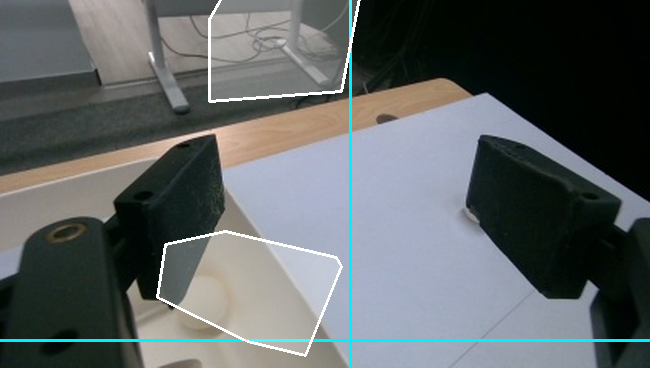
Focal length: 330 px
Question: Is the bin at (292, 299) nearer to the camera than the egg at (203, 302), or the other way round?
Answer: the bin

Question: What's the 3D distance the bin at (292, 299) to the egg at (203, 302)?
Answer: 14.3cm

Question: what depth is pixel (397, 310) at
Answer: 31.4cm

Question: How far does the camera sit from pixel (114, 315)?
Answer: 4.9cm

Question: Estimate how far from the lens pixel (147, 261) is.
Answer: 7.4cm

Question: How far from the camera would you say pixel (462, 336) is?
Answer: 30.8cm

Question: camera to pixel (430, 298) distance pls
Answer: 32.9cm

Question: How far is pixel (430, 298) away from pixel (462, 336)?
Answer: 4.3cm

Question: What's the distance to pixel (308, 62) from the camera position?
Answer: 202.8cm

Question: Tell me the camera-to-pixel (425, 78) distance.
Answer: 165.6cm

